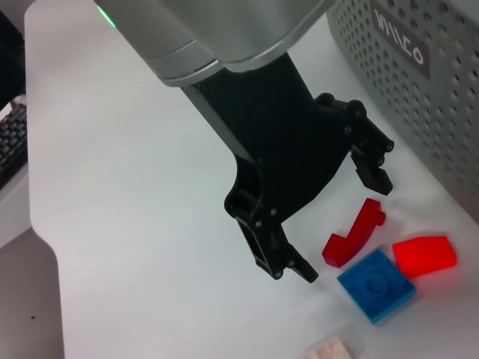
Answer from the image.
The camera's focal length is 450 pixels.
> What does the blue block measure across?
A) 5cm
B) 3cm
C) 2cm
B
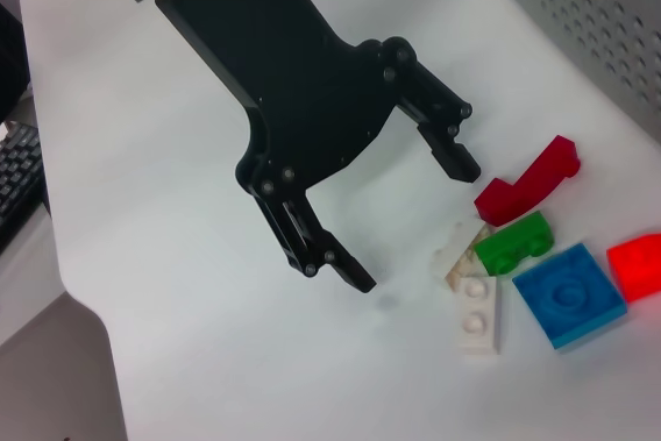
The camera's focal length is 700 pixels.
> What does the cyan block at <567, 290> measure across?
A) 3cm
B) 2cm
A
